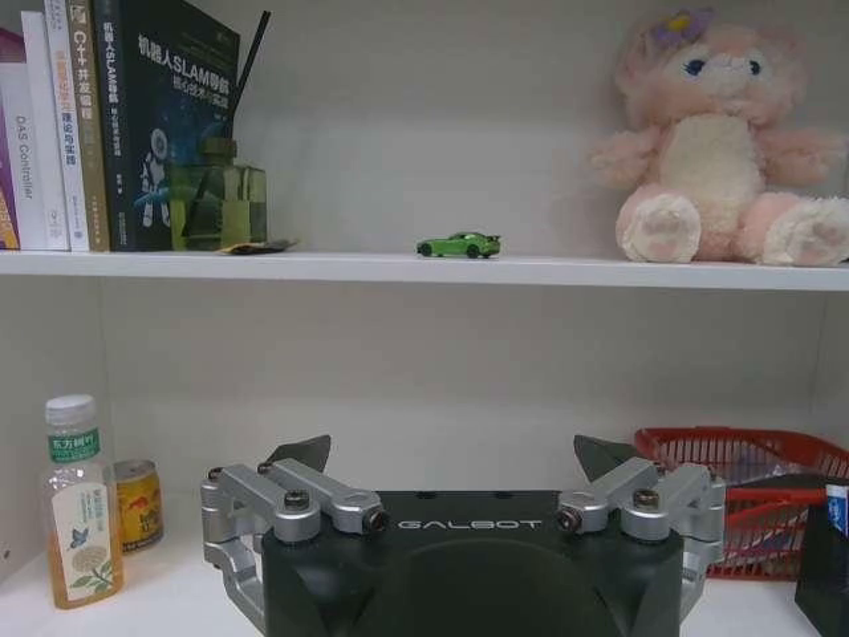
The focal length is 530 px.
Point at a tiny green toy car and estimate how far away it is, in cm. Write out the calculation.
Pixel: (459, 247)
Edge pixels: (415, 246), (500, 246)
Apparent span = 500 - 415 = 85 px
True span ≈ 8.3 cm
Distance = focal length * true span / apparent span = 530 * 8.3 / 85 = 51.8 cm
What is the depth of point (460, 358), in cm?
70.4
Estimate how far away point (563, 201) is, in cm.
66.6
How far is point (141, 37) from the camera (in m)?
0.49
